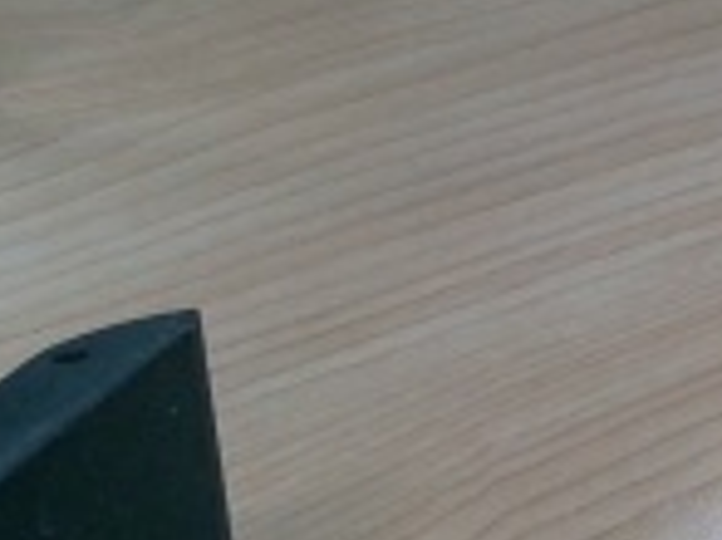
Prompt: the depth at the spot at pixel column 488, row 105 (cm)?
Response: Around 24.1 cm.

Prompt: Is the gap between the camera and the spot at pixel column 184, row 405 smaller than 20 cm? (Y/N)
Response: Y.

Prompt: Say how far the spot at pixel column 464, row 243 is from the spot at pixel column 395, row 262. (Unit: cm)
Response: Around 1.3 cm.

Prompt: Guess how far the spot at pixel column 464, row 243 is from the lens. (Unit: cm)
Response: Around 20.1 cm.

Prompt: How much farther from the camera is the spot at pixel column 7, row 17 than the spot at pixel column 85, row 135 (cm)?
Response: Around 5.2 cm.

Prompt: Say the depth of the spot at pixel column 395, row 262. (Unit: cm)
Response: Around 19.9 cm.

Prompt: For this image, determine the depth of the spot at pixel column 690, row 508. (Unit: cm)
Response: Around 14.5 cm.

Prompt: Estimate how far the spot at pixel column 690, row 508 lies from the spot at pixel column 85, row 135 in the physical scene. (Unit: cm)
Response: Around 15.8 cm.

